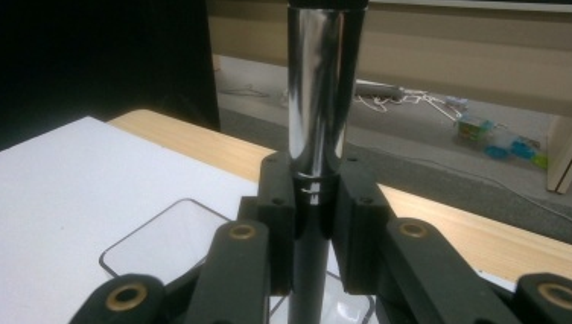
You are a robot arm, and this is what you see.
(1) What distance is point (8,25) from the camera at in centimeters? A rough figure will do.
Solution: ~66 cm.
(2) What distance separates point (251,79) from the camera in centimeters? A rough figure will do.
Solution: ~230 cm.
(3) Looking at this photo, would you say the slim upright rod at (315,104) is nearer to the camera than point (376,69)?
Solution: Yes.
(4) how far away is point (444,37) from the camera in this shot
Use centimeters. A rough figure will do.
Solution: ~121 cm.
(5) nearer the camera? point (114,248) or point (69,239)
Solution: Point (114,248).
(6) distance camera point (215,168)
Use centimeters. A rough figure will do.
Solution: ~40 cm.
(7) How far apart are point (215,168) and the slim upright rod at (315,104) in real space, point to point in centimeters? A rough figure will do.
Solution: ~35 cm.
